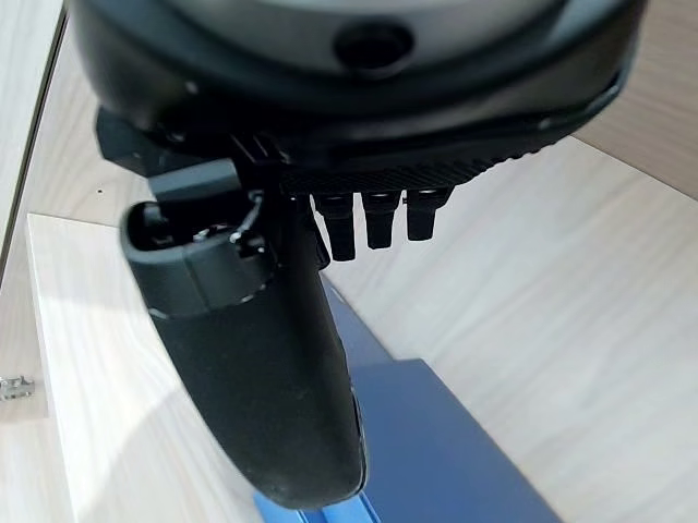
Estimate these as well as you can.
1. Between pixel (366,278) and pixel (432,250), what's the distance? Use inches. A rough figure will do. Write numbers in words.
four inches
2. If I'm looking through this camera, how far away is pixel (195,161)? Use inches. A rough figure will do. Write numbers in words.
two inches
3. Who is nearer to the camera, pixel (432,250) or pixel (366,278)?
pixel (432,250)
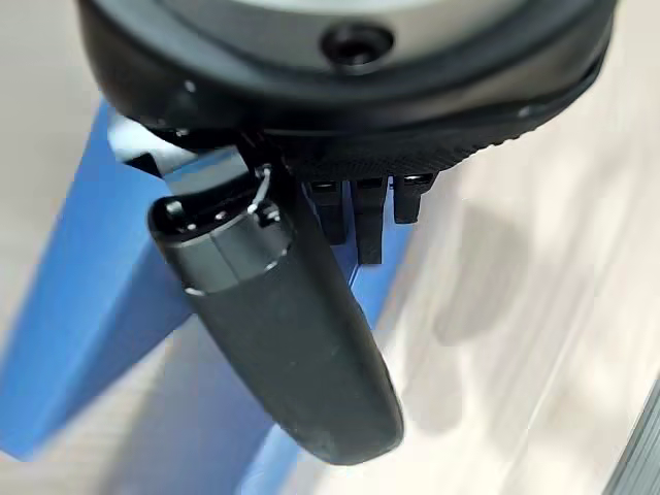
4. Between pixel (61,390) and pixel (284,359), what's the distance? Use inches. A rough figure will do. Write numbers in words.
three inches
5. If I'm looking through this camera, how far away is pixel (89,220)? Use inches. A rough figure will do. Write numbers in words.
three inches
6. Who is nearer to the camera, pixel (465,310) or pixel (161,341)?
pixel (161,341)
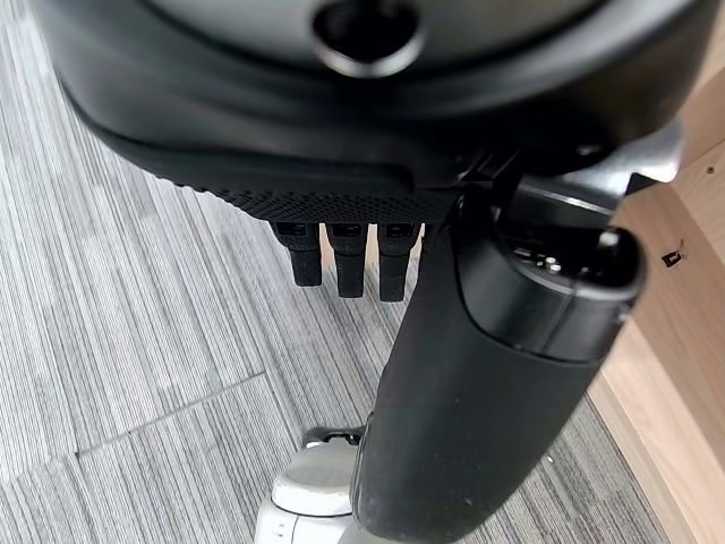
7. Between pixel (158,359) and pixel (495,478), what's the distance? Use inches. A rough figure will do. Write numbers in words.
twenty-four inches
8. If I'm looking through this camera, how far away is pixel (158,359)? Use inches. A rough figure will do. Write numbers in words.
twenty-two inches
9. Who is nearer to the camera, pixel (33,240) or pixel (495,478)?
pixel (495,478)
